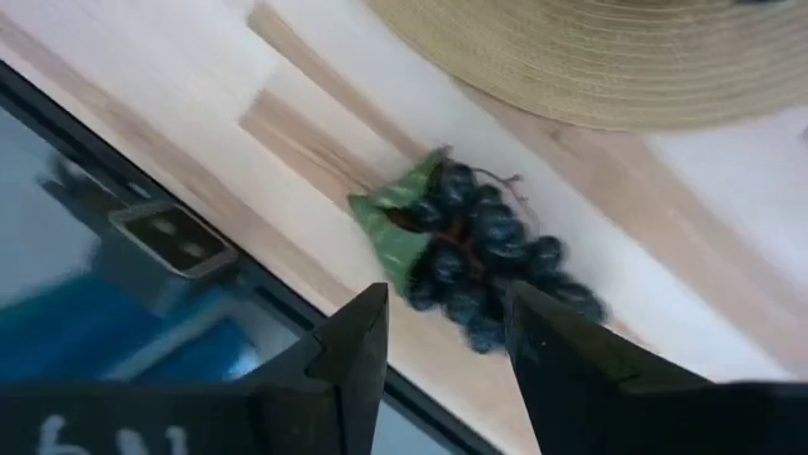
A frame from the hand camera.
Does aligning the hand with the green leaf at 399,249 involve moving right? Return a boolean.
False

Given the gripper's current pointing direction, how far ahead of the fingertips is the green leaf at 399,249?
8.9 centimeters in the pointing direction.

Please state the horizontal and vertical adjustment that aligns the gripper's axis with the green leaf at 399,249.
Move the gripper 1.6 centimeters left and 2.3 centimeters down.

